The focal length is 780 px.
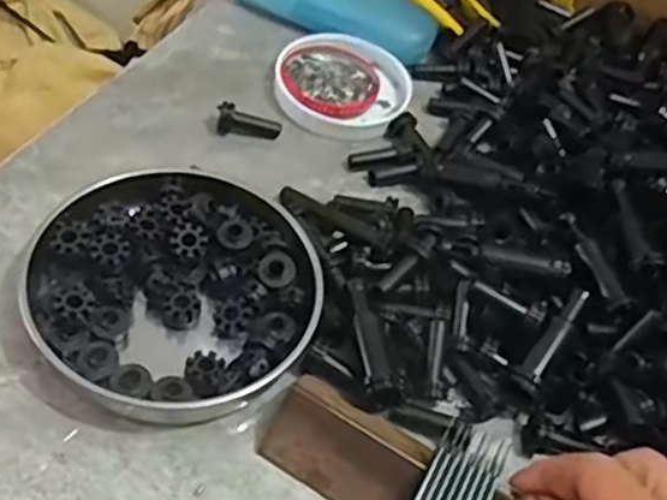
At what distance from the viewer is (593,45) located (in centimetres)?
59.2

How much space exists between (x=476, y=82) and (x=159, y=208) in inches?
9.79

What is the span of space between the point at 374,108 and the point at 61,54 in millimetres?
422

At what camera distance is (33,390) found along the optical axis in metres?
0.353

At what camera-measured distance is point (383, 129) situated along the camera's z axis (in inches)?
19.65

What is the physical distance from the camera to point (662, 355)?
379 millimetres

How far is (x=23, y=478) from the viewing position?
326mm

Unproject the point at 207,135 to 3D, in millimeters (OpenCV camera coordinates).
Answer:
(-77, -70, 476)

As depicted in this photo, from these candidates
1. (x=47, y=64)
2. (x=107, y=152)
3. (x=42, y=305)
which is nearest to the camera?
(x=42, y=305)

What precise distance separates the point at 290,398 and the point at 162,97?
0.785ft

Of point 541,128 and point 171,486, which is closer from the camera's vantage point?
point 171,486

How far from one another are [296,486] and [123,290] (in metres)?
0.123

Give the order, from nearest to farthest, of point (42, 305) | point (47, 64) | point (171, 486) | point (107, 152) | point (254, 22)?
point (171, 486) < point (42, 305) < point (107, 152) < point (254, 22) < point (47, 64)

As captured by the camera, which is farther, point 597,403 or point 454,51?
point 454,51

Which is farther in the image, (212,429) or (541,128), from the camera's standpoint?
(541,128)

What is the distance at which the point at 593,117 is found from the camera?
50.8 centimetres

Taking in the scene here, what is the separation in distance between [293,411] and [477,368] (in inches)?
3.98

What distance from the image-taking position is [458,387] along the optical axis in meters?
0.393

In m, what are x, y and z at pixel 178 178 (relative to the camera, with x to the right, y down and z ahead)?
(-0.083, -0.038, 0.417)

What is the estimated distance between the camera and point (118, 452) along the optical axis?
0.341 metres

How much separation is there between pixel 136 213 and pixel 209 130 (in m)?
0.098

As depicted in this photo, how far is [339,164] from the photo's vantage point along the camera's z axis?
47.9cm

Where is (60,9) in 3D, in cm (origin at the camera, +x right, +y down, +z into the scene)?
(-30.1, -26.6, 85.1)
